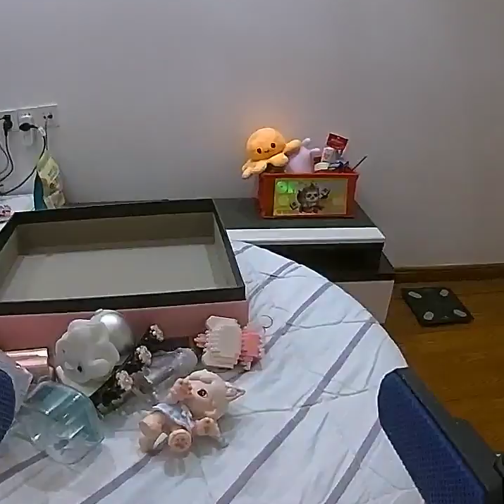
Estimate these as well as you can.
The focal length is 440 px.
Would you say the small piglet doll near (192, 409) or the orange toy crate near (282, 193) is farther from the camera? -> orange toy crate
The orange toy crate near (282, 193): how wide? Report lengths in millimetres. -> 144
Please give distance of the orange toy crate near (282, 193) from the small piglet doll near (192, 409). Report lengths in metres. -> 1.187
